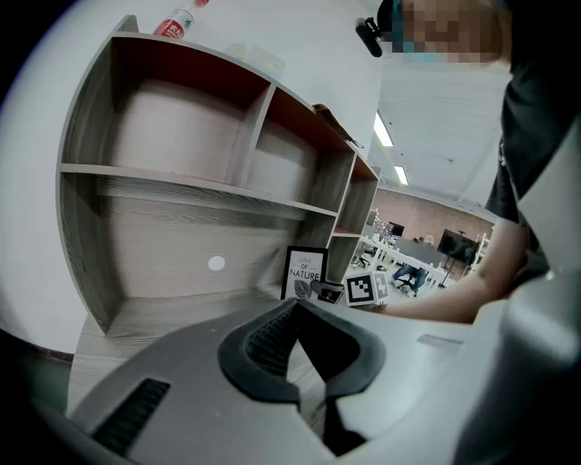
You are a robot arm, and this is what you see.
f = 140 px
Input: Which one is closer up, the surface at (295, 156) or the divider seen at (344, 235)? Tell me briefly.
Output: The surface at (295, 156) sits closer.
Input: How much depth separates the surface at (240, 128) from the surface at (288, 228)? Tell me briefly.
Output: Around 0.232 m, I think.
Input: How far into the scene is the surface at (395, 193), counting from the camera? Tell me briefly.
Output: It's about 3.718 m away.
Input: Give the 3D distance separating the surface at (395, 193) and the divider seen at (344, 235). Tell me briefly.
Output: About 4.635 m.
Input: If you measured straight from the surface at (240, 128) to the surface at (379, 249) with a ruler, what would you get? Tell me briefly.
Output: I get 2.654 m.
